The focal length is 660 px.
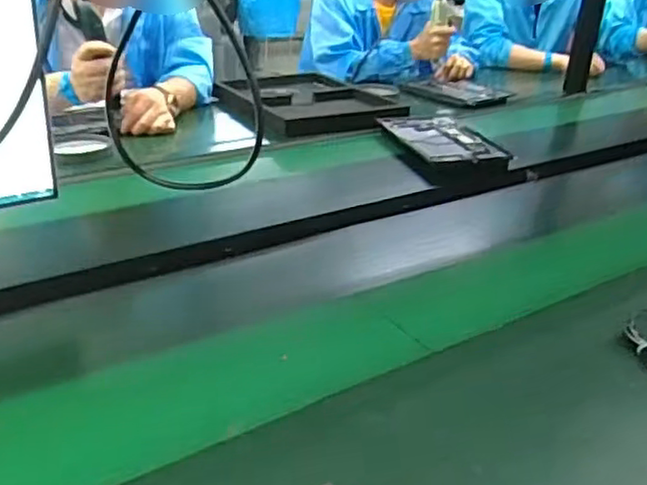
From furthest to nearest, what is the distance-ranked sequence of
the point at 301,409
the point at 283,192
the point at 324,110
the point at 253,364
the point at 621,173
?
the point at 621,173, the point at 324,110, the point at 283,192, the point at 253,364, the point at 301,409

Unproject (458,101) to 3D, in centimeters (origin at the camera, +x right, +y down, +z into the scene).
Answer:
(29.7, -31.0, 144.5)

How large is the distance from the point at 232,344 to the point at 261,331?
38mm

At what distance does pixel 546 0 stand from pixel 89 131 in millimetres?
1287

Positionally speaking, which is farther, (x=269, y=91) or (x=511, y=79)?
(x=511, y=79)

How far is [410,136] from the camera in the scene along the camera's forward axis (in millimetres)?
1216

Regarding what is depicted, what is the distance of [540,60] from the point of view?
169.1cm

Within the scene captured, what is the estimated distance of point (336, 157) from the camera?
3.971 ft

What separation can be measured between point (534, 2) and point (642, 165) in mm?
600

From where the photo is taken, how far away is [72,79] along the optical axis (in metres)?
1.19

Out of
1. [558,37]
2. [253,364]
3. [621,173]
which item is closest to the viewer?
[253,364]

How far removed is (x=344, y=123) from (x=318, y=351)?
0.72 m

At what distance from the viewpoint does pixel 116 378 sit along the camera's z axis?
0.62 metres

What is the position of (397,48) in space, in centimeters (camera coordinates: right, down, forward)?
(17.8, -46.7, 158.4)

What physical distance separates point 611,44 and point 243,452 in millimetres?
1675

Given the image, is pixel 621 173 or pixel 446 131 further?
pixel 621 173

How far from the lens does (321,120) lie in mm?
1331

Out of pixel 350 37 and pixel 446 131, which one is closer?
pixel 446 131

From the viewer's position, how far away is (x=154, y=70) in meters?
1.47

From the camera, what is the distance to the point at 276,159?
4.073 ft

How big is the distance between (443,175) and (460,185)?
49mm

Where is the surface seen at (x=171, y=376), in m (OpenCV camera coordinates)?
(-0.145, 0.127, 0.629)

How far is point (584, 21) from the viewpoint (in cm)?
145.5
